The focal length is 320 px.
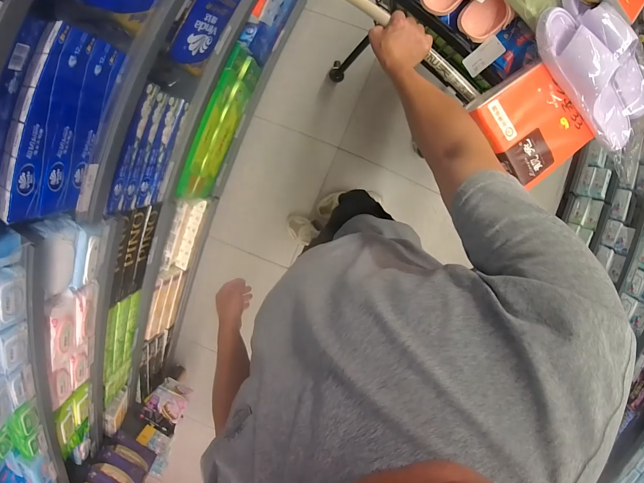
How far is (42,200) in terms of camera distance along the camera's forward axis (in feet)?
1.277

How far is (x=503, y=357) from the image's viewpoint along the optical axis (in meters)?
0.163

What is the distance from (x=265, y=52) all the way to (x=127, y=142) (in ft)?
2.450

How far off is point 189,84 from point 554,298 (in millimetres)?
977

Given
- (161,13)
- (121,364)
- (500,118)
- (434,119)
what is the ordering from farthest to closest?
(121,364) → (161,13) → (500,118) → (434,119)

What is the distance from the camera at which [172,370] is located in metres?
1.483

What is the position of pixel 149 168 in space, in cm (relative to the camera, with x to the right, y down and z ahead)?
(-45.6, -19.7, 75.3)

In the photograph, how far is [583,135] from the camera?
1.266ft

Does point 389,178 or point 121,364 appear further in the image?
point 389,178

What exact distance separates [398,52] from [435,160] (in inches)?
8.56

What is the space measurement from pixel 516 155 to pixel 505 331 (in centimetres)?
37.0

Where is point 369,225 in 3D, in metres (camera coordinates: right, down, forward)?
(0.088, -0.030, 0.590)

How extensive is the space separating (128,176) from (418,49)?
68.0 centimetres

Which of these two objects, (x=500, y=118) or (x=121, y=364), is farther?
(x=121, y=364)

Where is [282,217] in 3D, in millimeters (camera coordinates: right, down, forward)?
(-172, -107, 1414)

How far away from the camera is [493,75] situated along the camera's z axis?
49.0 centimetres

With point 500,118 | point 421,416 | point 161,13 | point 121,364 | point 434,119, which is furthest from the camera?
point 121,364

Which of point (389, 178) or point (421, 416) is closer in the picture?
point (421, 416)

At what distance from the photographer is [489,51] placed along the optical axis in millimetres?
443

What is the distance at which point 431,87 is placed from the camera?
37.4 cm

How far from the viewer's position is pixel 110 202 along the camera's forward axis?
24.15 inches

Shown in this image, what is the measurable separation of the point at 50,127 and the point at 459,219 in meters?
0.581

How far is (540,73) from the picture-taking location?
1.209 feet
